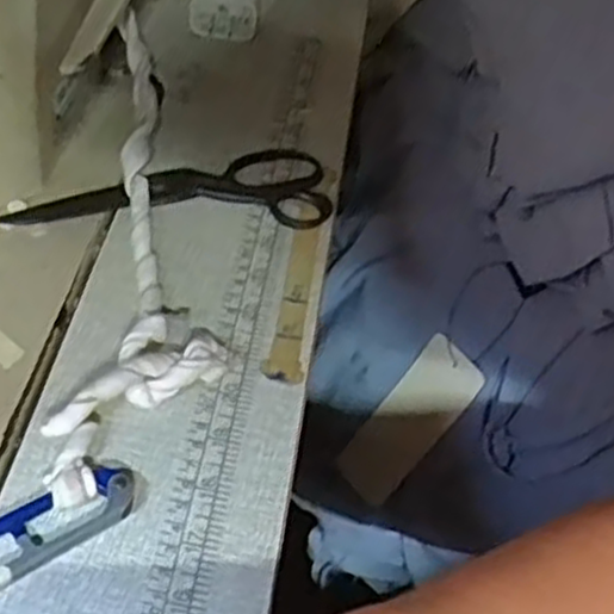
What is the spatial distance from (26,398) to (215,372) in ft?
0.27

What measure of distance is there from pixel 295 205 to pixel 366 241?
125 millimetres

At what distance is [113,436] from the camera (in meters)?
0.37

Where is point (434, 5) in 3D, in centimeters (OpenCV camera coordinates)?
(8.9, -21.2, 66.2)

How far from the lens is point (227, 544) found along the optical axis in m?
0.34

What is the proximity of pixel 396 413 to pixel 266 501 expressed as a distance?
0.26 metres

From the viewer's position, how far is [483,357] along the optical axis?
574 millimetres

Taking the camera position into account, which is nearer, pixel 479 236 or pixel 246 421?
pixel 246 421

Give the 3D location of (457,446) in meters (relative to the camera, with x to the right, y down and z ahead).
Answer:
(0.096, 0.090, 0.584)

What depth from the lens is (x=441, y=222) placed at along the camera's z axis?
1.922 ft

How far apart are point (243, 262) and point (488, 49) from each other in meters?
0.25

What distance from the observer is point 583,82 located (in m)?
0.54

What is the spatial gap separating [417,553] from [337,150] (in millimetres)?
276

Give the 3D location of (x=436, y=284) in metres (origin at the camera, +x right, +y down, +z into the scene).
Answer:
(0.083, -0.014, 0.594)

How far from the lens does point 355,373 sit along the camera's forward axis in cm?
61.9

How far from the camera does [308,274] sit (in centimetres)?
45.2

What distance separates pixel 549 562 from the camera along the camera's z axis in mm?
331

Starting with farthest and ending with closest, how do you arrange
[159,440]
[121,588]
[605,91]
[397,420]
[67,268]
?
[397,420] → [605,91] → [67,268] → [159,440] → [121,588]

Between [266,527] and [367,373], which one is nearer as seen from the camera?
[266,527]

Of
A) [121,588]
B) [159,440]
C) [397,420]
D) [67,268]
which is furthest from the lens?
[397,420]

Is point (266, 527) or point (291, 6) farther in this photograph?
point (291, 6)

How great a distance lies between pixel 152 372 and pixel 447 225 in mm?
271

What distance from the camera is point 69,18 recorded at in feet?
1.54
